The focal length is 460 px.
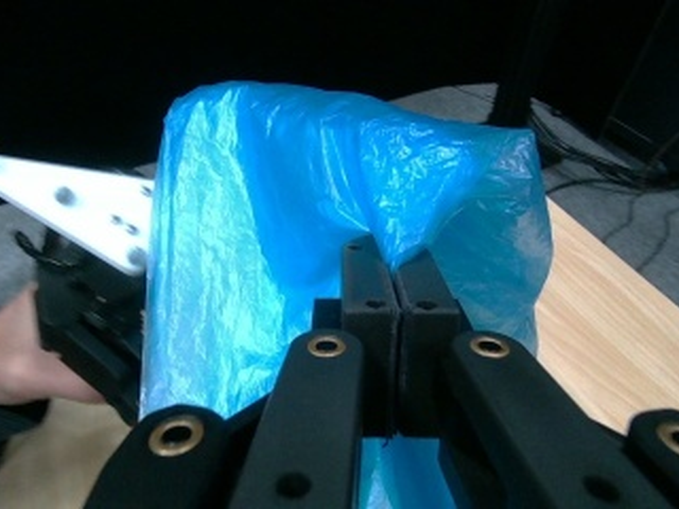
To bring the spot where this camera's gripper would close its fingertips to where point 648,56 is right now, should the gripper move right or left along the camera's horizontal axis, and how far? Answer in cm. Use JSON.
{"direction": "right", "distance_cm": 80.9}

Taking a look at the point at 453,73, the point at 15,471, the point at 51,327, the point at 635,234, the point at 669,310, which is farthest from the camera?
the point at 453,73

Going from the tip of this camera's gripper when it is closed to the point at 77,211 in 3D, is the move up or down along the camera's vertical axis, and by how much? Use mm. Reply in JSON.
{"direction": "up", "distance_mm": 24}

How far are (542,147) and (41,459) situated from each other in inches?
61.77

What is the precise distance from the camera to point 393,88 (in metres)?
1.50

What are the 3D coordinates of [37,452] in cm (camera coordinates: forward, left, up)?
(36.2, 24.1, -15.8)

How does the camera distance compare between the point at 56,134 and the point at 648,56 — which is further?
the point at 648,56

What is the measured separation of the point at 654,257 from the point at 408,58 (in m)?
0.92

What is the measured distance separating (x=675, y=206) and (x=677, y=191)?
75 millimetres

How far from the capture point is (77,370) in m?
0.21

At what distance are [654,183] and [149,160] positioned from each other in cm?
154.0

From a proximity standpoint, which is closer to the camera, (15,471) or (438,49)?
(15,471)

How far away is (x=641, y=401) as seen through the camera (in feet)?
1.26

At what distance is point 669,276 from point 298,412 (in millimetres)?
1473

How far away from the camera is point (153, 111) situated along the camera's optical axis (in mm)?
1178

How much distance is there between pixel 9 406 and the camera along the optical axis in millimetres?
255

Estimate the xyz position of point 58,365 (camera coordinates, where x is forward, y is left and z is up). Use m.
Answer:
(0.229, 0.141, -0.056)

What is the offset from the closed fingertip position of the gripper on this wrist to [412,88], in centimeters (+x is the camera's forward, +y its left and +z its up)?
(141.4, -23.5, 55.8)

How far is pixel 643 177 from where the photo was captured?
1451mm

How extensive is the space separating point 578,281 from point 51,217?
18.14 inches

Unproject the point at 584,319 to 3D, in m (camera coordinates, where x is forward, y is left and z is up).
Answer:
(0.438, -0.232, -0.061)

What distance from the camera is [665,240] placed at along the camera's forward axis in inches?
51.99

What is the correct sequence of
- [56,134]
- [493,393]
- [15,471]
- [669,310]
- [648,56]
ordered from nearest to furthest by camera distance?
[493,393] → [15,471] → [669,310] → [56,134] → [648,56]

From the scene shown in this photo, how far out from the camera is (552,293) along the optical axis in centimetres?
45.8

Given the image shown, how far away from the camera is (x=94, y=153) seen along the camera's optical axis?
1.17m

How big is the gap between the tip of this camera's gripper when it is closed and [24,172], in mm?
149

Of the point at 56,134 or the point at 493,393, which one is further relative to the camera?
the point at 56,134
